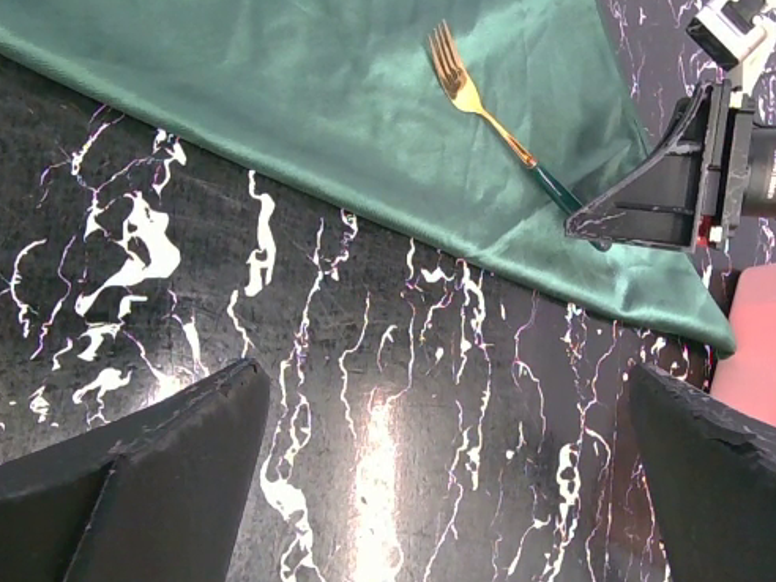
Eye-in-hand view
[request] Robot, how far forward along the approach axis is the fork at (459, 87) from your fingertips (cm)? Return JSON.
[reply] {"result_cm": 27.4}
